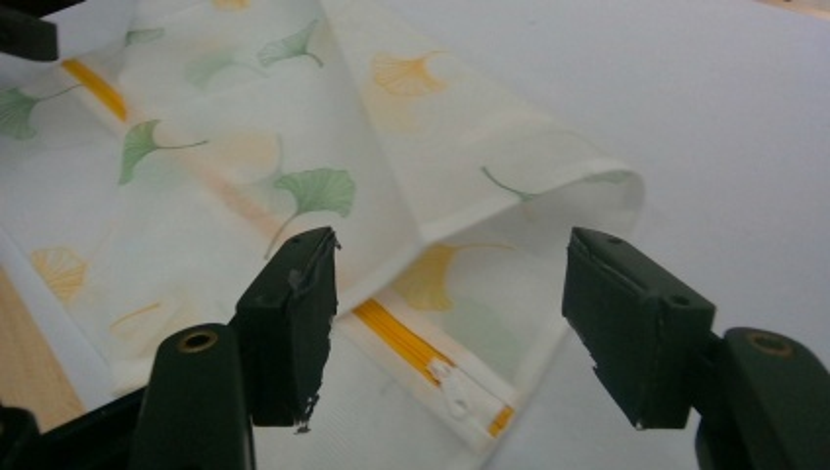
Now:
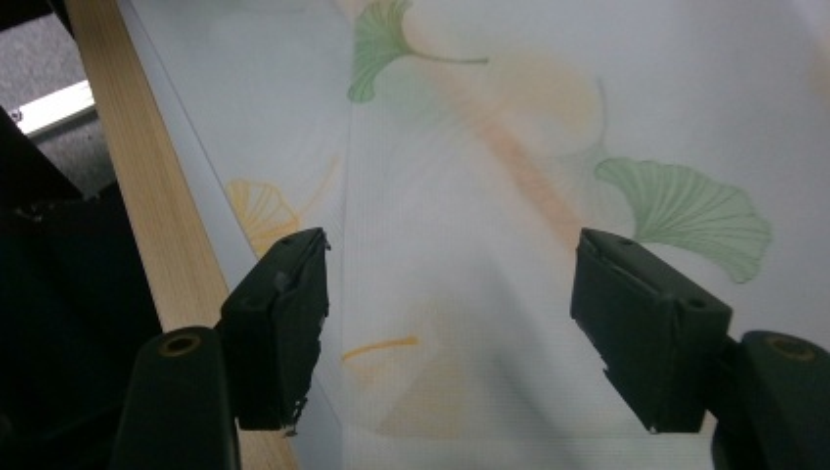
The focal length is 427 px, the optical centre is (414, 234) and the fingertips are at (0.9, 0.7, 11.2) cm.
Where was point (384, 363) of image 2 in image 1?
[140, 323]
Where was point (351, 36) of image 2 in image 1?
[121, 148]
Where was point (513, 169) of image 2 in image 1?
[224, 196]
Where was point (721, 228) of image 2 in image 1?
[338, 192]
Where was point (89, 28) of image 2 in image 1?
out of view
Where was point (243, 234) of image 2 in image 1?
[44, 281]
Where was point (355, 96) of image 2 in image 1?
[122, 181]
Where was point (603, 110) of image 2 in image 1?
[281, 151]
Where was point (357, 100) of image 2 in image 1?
[123, 183]
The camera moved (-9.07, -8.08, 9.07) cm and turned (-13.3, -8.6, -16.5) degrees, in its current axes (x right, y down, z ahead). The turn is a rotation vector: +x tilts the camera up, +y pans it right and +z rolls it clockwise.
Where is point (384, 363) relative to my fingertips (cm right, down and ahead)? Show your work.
In image 1: (140, 323)
Lens distortion: small
Without the rotation = (140, 323) rotated by (13.3, 8.6, 16.5) degrees = (224, 155)
Shift in y = 155 - 363 = -208 px
Pixels from centre = 155 - 234 = -79 px
Depth = (focal length * move down - pixels from centre * move ahead) / shift = (427 * (-8.08) - (-79) * 9.07) / (-208) = (-3450.16 - (-716.53)) / (-208) = -2733.63 / (-208) = 13.1 cm
Right of the camera = (x - centre x) * depth / focal length = (384 - 414) * 13.1 / 427 = -0.9 cm
Down from the camera = (y - centre y) * depth / focal length = (363 - 234) * 13.1 / 427 = 4.0 cm
From the fingertips = (right, down, depth) - fingertips = (-0.9, 4.0, 13.1) - (0.9, 0.7, 11.2) = (-1.8, 3.3, 1.9) cm
Would closing now pinch that exact spot? no
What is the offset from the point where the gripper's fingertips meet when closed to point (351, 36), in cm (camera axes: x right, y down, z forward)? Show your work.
In image 1: (121, 148)
Lens distortion: small
Without the rotation = (121, 148) rotated by (13.3, 8.6, 16.5) degrees = (234, -23)
Shift in x = 234 - 351 = -117 px
Pixels from centre = 234 - 414 = -180 px
Depth = (focal length * move right - pixels from centre * move ahead) / shift = (427 * (-9.07) - (-180) * 9.07) / (-117) = (-3872.89 - (-1632.6)) / (-117) = -2240.29 / (-117) = 19.1 cm
Right of the camera = (x - centre x) * depth / focal length = (351 - 414) * 19.1 / 427 = -2.8 cm
Down from the camera = (y - centre y) * depth / focal length = (36 - 234) * 19.1 / 427 = -8.9 cm
From the fingertips = (right, down, depth) - fingertips = (-2.8, -8.9, 19.1) - (0.9, 0.7, 11.2) = (-3.7, -9.6, 7.9) cm
Would closing now pinch that exact spot? no
